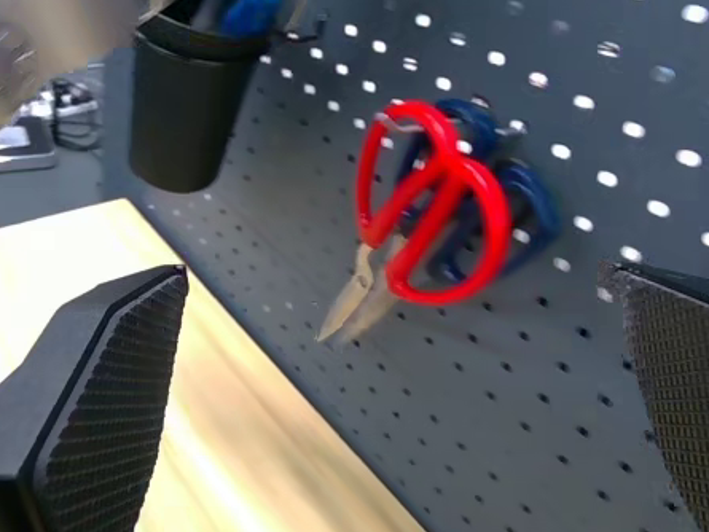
more distant of pixel (139, 322) / pixel (193, 386) = Pixel (193, 386).
pixel (445, 161) vs pixel (695, 293) depth delta = 17.4 cm.
camera range to pixel (150, 426) = 8.7 cm.
distance pixel (413, 384) to pixel (193, 386) = 18.4 cm.
pixel (413, 384) depth from viewpoint = 39.4 cm.
distance camera to pixel (700, 400) = 8.3 cm.
real distance pixel (700, 400) to pixel (139, 322) = 7.4 cm.
